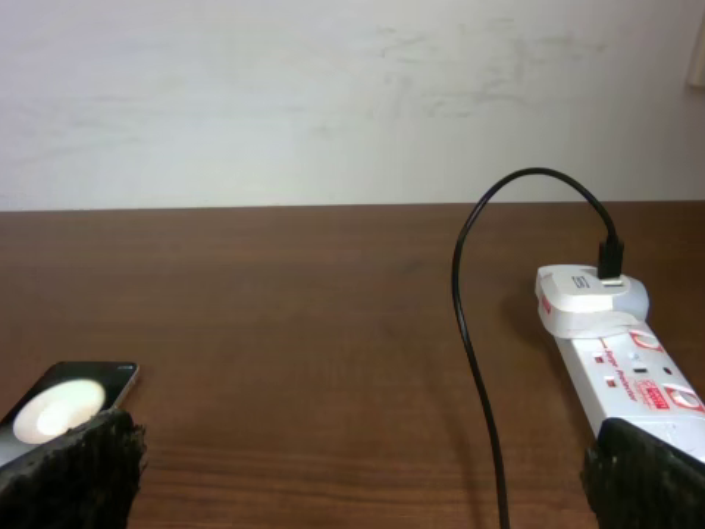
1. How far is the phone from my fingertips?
~0.328 metres
